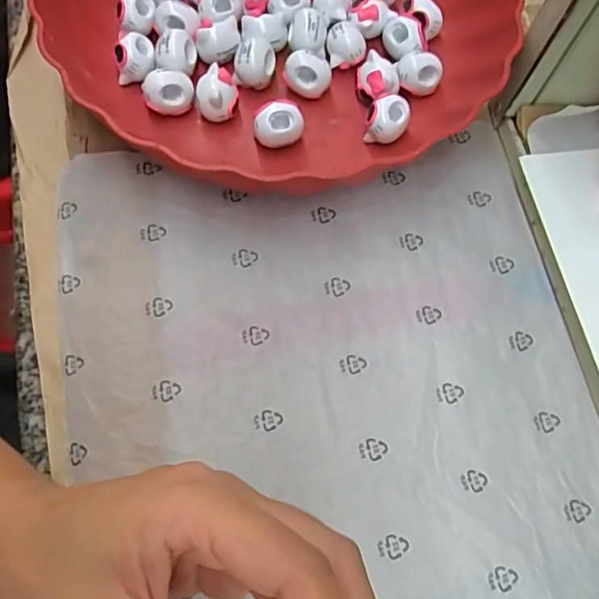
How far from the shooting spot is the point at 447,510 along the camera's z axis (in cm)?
23.6

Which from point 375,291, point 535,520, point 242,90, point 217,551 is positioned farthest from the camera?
point 242,90

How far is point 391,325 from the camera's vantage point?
27.1 centimetres

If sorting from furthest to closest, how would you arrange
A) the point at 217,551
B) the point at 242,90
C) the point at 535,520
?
the point at 242,90 → the point at 535,520 → the point at 217,551

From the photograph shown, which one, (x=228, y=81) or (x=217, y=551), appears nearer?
(x=217, y=551)

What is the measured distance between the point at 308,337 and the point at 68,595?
146 mm

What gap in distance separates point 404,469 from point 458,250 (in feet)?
0.37

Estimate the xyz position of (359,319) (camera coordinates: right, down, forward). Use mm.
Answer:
(28, 9, 270)

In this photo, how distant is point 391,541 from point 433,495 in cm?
2.5

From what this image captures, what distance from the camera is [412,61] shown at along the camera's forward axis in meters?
0.31

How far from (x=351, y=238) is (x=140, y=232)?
103 millimetres

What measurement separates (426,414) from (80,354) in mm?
157

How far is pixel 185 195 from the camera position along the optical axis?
28.5 cm

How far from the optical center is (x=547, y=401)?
0.867ft

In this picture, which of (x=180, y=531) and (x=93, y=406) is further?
(x=93, y=406)

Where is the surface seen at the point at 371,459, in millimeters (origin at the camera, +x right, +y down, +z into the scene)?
(30, 67, 240)

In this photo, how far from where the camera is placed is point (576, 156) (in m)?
0.30

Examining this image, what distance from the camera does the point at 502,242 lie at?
0.29m

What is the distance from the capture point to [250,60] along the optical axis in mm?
305

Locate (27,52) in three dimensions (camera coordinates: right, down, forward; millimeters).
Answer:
(-158, -144, 332)

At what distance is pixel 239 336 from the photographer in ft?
0.85

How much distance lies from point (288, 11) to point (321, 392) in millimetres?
218
